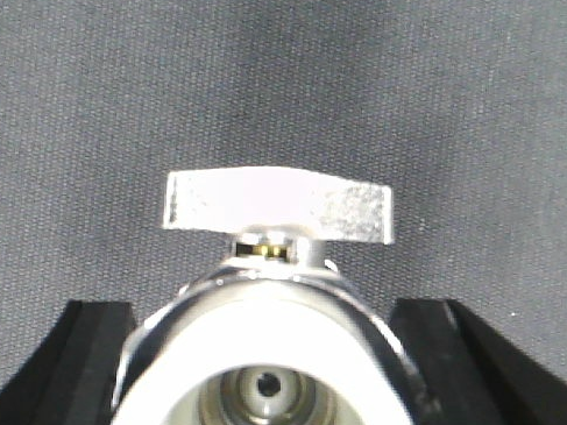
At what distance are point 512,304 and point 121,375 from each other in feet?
0.56

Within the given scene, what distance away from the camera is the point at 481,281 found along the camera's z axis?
0.725 ft

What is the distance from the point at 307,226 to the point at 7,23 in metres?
0.17

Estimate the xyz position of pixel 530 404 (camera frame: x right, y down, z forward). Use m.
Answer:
(0.033, 0.026, 0.082)

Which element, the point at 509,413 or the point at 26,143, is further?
the point at 26,143

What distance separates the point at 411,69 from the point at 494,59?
31 millimetres

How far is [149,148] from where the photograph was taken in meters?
0.21

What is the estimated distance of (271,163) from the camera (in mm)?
216

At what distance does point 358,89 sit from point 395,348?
139mm

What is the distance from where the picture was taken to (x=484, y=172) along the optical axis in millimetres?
220

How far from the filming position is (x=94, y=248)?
214mm

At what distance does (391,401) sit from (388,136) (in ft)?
0.48

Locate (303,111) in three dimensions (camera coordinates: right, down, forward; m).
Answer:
(0.007, -0.038, 0.216)

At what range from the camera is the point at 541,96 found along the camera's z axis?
0.724 ft

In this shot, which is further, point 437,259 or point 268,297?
point 437,259

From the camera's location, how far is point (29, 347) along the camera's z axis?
214mm

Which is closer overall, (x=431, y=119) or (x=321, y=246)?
(x=321, y=246)

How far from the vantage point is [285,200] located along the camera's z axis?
0.11m

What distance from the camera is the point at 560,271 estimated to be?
0.22 metres

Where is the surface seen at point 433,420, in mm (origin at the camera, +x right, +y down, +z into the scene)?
(22, 31, 88)

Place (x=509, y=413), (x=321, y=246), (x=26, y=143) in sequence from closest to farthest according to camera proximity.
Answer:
(x=509, y=413)
(x=321, y=246)
(x=26, y=143)

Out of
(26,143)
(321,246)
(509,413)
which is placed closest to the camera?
(509,413)
